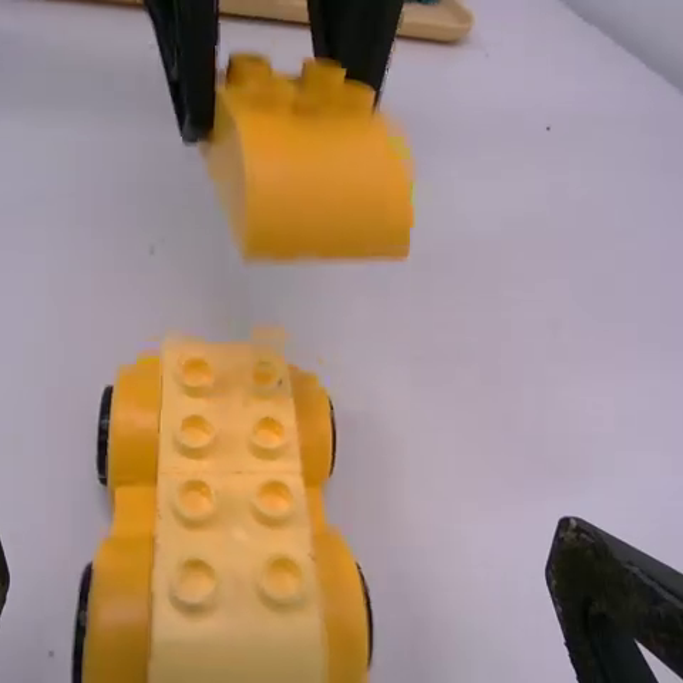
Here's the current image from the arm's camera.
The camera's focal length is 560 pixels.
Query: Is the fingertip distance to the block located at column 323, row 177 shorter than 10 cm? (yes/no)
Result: Yes.
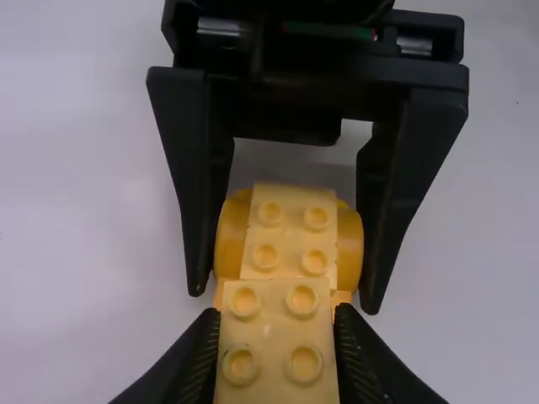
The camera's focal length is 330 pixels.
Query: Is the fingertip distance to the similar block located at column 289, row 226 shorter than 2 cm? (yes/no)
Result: No.
